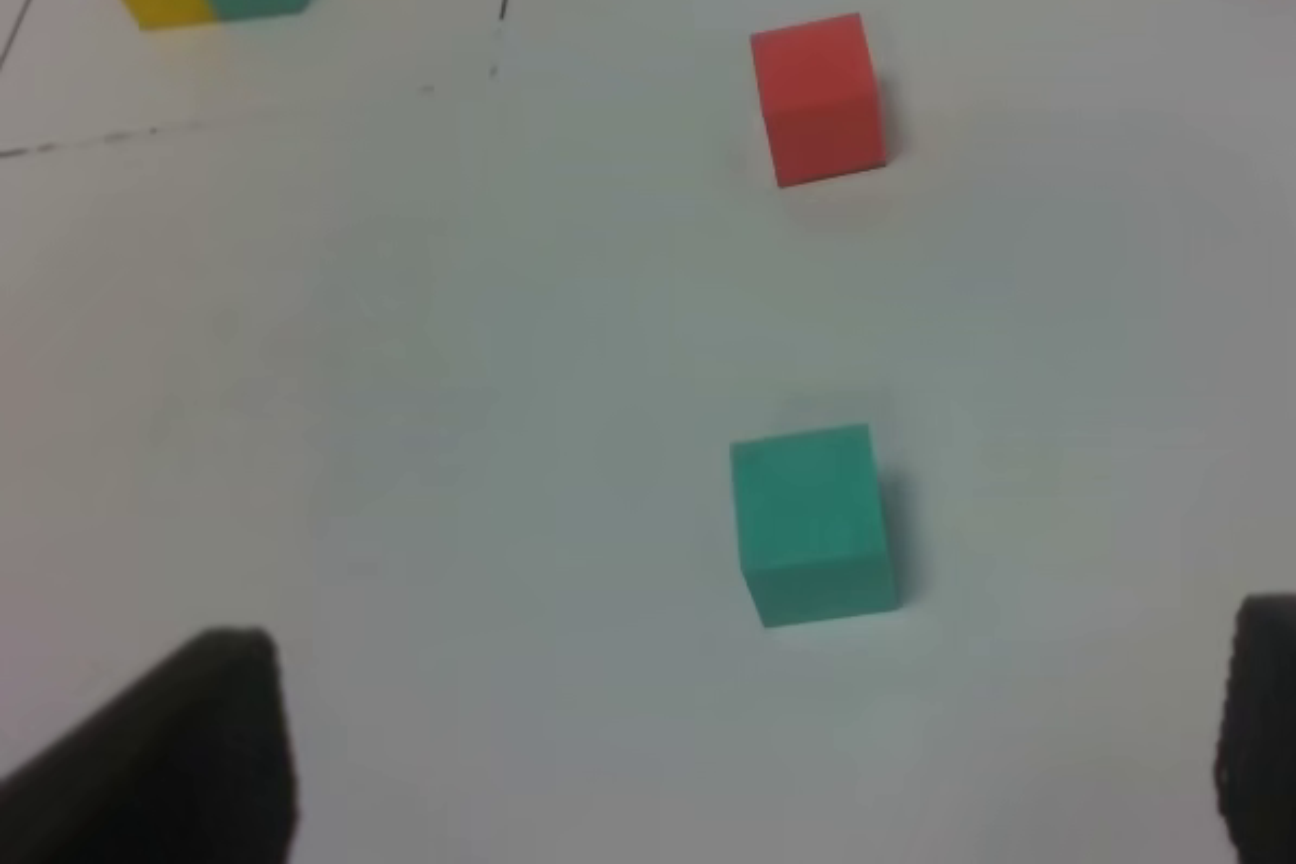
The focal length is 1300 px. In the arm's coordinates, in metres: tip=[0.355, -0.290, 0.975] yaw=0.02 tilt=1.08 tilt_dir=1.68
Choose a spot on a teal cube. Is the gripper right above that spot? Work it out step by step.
Teal cube: pixel (815, 524)
Spot straight below the gripper: below the picture
Error right in the picture ≈ -0.003 m
Error up in the picture ≈ 0.130 m
Picture right, in the arm's axes = (cos(yaw), sin(yaw)) = (cos(0.02), sin(0.02)) = (1.000, 0.020)
Picture up, in the arm's axes = (-sin(yaw), cos(yaw)) = (-0.020, 1.000)
Move = error right · picture right + error up · picture up = -0.003 · (1.000, 0.020) + 0.130 · (-0.020, 1.000) = (-0.006, 0.130) m
Goal = tip + move = (0.355, -0.290) + (-0.006, 0.130) = (0.349, -0.160) m
Distance to move = √((-0.006)² + 0.130²) = 0.130 m
Lined up (within 0.02 m)? 0.130 ≥ 0.02, so no
